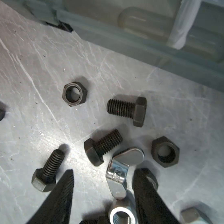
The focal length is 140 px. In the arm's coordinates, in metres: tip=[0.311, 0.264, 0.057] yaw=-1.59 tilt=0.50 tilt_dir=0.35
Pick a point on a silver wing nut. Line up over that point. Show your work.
Silver wing nut: at (116, 174)
Spot straight below the gripper: (108, 156)
Gap right in the image ≈ 0.008 m
Gap up in the image ≈ -0.012 m
Image right, in the arm's axes = (cos(yaw), sin(yaw)) = (cos(-1.59), sin(-1.59)) = (-0.019, -1.000)
Image up, in the arm's axes = (-sin(yaw), cos(yaw)) = (1.000, -0.019)
Move = gap right · image right + gap up · image up = 0.008 · (-0.019, -1.000) + (-0.012) · (1.000, -0.019) = (-0.012, -0.008) m
New position = tip + move = (0.311, 0.264) + (-0.012, -0.008) = (0.299, 0.256) m
Length of the move = √((-0.012)² + (-0.008)²) = 0.014 m
Already lined up (within 0.02 m)? 0.014 < 0.02, so yes
